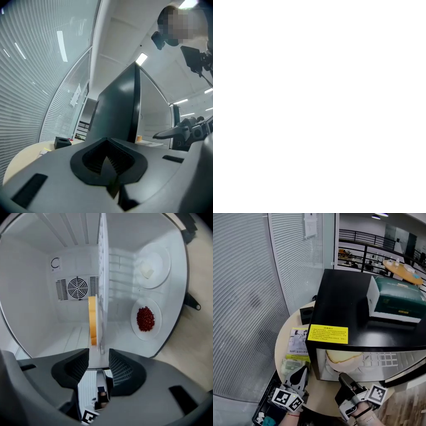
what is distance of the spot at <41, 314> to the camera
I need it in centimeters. 16.0
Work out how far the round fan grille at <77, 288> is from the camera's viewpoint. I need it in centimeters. 22.1
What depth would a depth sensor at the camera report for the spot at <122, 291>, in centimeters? 26.9
